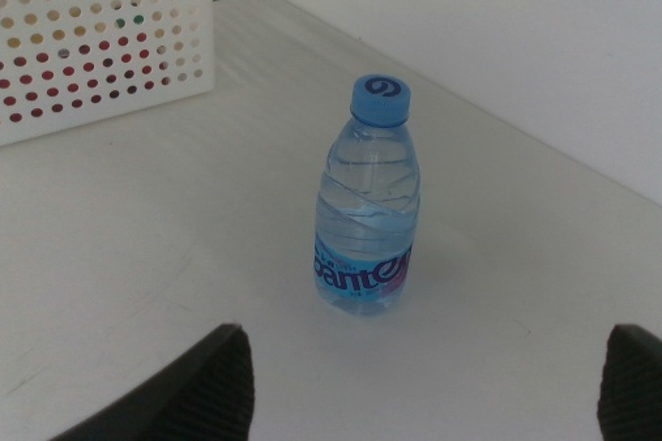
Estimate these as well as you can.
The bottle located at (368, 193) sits 22.0 cm from the gripper's fingertips.
